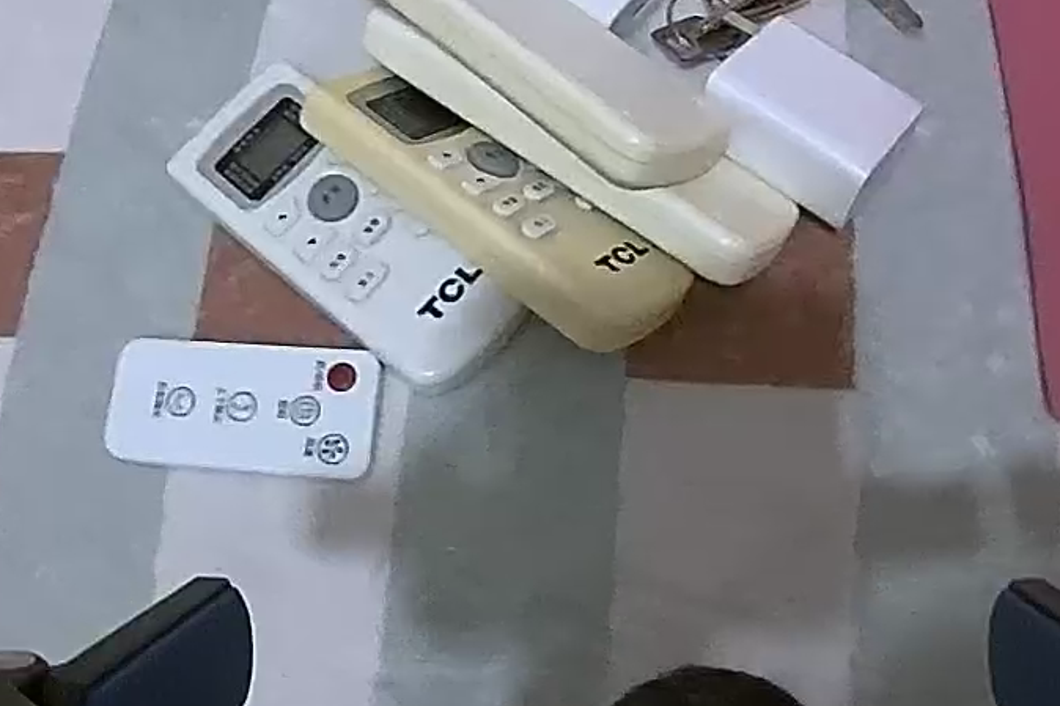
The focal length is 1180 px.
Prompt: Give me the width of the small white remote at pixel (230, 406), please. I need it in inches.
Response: roughly 1.5 inches

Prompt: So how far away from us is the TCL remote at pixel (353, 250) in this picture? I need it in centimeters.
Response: Approximately 34.6 centimeters.

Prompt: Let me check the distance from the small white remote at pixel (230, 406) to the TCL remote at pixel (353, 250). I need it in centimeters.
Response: Around 6.0 centimeters.

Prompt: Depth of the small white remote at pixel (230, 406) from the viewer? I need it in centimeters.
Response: About 34.0 centimeters.

